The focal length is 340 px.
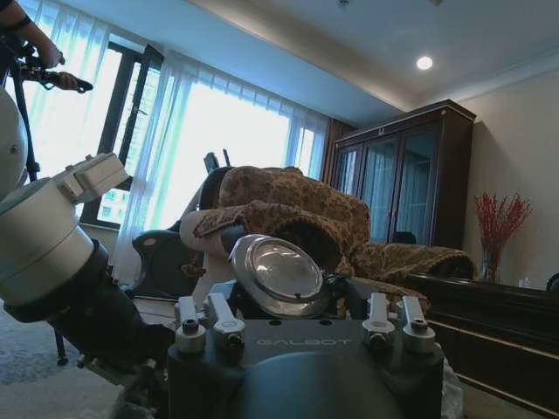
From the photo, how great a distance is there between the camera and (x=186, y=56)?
3547 millimetres

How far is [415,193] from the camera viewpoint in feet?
10.270

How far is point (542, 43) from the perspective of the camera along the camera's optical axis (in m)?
2.719

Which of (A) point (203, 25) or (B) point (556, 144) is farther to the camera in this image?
(A) point (203, 25)

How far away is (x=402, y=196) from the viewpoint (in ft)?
10.660

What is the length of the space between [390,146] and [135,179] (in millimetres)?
2550

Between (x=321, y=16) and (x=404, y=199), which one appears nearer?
(x=321, y=16)

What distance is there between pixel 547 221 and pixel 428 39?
5.743 feet

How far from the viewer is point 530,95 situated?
2790 mm

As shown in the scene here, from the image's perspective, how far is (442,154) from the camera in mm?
2934

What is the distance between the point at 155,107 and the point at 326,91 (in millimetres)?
1789

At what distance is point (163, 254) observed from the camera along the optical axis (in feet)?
8.507

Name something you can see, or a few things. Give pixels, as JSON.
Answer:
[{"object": "shiny round metal disc", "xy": [278, 273]}]

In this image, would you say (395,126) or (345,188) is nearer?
(395,126)

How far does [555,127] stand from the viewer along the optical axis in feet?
8.453

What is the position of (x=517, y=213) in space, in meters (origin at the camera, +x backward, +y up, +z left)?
(-2.607, -0.008, -1.864)

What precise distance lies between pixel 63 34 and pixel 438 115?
11.209ft

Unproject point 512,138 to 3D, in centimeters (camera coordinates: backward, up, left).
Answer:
(-283.8, 62.1, -198.6)
